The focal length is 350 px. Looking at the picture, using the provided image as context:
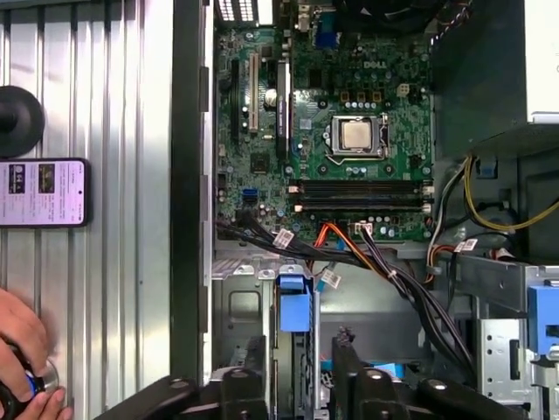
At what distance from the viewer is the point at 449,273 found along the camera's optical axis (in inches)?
13.03

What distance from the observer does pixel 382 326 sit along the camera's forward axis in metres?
0.41

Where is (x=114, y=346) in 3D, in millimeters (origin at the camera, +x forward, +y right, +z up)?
(403, -194, -156)

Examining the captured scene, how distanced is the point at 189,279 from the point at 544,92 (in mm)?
291

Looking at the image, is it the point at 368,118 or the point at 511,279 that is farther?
the point at 368,118

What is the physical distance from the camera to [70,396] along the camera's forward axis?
1.318 ft

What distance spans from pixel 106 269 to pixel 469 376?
38.6cm

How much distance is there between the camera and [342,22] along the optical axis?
0.34 m

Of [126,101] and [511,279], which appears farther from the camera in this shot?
[126,101]

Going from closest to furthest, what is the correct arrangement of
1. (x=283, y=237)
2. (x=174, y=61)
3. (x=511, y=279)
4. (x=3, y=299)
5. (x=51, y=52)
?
(x=174, y=61) < (x=511, y=279) < (x=283, y=237) < (x=3, y=299) < (x=51, y=52)

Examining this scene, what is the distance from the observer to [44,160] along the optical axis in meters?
0.39

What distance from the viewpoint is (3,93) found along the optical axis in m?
0.40

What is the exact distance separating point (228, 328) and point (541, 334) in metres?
0.29

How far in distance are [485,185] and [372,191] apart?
5.53 inches

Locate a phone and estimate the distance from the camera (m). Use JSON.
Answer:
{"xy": [44, 192], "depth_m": 0.392}

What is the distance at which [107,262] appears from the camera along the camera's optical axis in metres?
0.41

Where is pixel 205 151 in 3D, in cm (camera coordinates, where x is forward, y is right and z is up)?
(24.0, -5.1, 4.3)

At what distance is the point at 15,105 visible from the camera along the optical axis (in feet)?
1.31
